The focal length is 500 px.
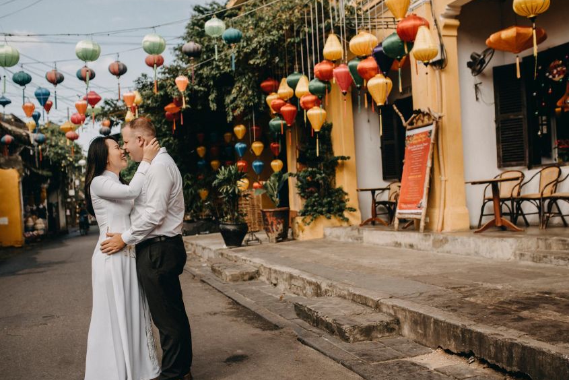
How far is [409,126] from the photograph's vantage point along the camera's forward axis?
32.2ft

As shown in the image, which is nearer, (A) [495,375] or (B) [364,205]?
(A) [495,375]

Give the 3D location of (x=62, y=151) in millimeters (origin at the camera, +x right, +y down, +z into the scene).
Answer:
(-12891, -2255, 28940)

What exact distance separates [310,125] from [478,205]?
473 centimetres

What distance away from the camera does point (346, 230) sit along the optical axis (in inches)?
436

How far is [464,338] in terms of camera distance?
386 centimetres

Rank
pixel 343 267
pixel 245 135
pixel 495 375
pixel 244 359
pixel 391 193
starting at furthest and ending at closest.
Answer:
pixel 245 135 → pixel 391 193 → pixel 343 267 → pixel 244 359 → pixel 495 375

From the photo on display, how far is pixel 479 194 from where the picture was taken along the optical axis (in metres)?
9.57

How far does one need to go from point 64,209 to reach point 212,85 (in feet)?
85.1

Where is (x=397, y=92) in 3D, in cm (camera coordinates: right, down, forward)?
(270, -233, 1218)

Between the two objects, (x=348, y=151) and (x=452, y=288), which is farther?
(x=348, y=151)

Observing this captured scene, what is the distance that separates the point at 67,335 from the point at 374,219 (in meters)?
7.57

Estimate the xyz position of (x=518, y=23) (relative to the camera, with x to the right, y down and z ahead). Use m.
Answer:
(4.37, -3.12, 9.61)

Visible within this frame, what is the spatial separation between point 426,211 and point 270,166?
389 inches

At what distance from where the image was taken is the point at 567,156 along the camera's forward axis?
8.78 m

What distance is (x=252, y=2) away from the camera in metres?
13.6

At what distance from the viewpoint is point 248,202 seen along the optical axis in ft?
53.9

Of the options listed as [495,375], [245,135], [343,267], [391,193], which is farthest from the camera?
[245,135]

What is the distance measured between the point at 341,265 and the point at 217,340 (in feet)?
10.3

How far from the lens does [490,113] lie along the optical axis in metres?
9.68

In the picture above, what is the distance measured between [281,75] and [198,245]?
15.9 ft

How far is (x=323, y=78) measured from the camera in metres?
9.72

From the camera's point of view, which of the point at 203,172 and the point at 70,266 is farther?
the point at 203,172
